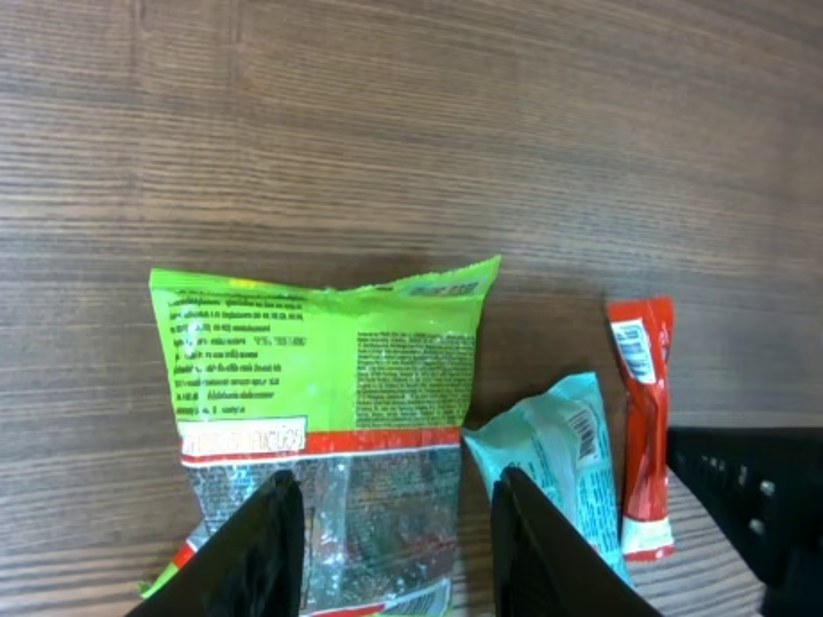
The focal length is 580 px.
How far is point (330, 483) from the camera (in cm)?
22.5
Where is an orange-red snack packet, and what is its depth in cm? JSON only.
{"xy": [641, 319], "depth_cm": 29.7}
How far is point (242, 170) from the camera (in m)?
0.24
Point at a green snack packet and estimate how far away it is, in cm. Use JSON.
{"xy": [319, 374], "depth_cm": 22.3}
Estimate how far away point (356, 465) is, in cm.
23.0
